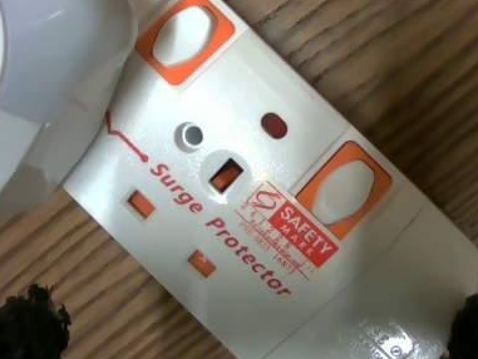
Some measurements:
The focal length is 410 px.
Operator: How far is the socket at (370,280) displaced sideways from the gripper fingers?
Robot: Around 1.0in to the right.
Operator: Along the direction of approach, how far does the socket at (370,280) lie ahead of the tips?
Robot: 0.3in forward.
